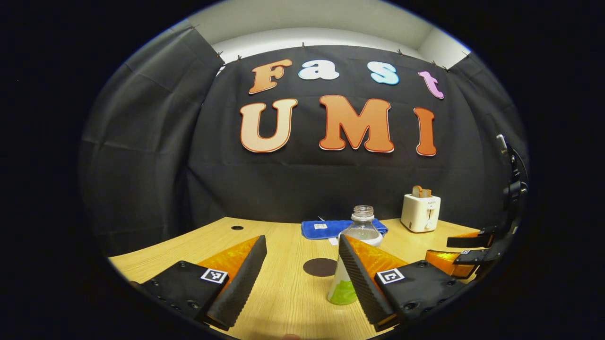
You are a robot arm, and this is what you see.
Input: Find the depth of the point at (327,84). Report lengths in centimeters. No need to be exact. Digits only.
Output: 68
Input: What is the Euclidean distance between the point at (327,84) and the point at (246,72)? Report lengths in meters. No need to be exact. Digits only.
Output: 0.60
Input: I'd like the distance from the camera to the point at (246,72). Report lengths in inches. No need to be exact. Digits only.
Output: 31
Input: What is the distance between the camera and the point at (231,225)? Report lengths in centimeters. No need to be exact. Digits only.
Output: 59
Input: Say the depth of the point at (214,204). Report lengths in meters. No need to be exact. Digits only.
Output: 0.69
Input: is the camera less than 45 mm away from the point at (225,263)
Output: No
